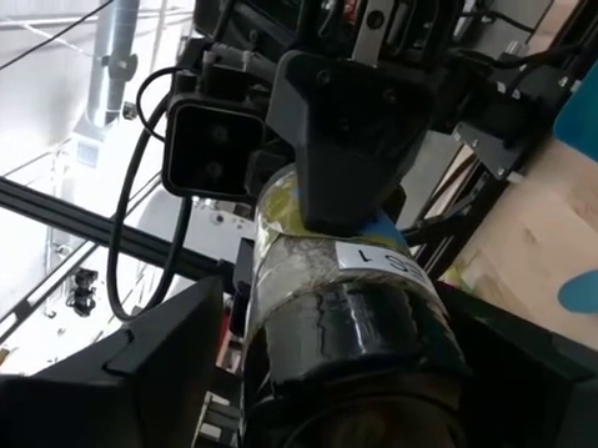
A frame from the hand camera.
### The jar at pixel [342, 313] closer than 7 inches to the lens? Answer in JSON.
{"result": true}

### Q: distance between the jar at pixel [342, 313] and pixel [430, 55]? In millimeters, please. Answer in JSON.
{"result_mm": 127}

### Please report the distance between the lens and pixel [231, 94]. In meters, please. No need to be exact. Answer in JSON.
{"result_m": 0.19}

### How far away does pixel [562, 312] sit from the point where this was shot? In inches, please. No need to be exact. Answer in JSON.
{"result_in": 14}

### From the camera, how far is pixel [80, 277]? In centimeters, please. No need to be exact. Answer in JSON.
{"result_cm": 368}

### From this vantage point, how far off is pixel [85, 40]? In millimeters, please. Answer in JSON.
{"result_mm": 3165}

